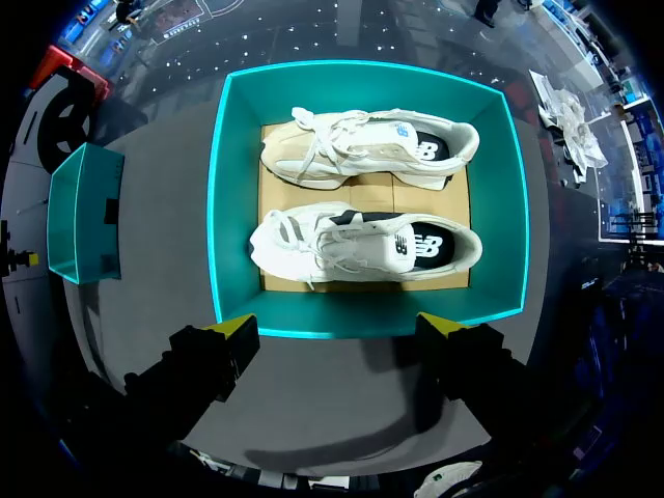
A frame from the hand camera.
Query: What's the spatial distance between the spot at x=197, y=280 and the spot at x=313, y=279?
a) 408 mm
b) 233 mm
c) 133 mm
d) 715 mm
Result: b)
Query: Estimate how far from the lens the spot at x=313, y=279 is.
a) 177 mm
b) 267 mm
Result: b)
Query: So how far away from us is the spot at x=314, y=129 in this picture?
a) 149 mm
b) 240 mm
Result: b)
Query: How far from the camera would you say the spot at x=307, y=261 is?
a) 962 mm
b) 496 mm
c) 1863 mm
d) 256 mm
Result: d)
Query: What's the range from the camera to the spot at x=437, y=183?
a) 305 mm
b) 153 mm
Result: a)
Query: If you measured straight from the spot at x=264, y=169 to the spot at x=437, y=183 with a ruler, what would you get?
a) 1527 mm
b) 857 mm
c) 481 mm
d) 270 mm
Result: d)
